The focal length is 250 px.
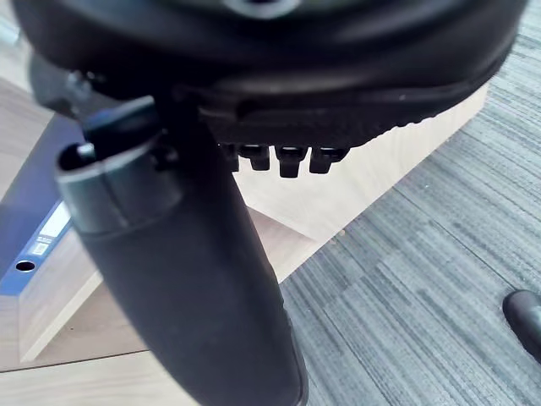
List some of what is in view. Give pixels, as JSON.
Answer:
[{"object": "blue folder", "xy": [38, 212]}]

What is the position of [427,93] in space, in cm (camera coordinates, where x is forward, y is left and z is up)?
(5.4, -3.2, 2.4)

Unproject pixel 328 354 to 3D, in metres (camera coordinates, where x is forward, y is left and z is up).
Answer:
(0.591, -0.121, -0.345)

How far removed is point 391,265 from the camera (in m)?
0.578

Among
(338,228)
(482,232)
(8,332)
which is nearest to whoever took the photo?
(8,332)

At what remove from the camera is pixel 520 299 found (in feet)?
1.479

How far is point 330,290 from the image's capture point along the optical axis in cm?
63.0

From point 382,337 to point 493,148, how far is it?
47.0 cm

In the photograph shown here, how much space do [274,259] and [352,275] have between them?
0.203 meters

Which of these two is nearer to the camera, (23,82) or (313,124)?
(313,124)

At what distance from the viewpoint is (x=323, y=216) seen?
60.9cm

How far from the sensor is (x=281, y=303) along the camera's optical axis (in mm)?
69

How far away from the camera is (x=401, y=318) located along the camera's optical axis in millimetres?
539

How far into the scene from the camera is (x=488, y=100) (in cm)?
57.3

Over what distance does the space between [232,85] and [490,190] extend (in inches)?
25.86

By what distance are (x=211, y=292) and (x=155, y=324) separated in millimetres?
13

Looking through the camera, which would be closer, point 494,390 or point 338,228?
point 494,390

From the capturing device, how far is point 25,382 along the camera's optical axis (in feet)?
1.239
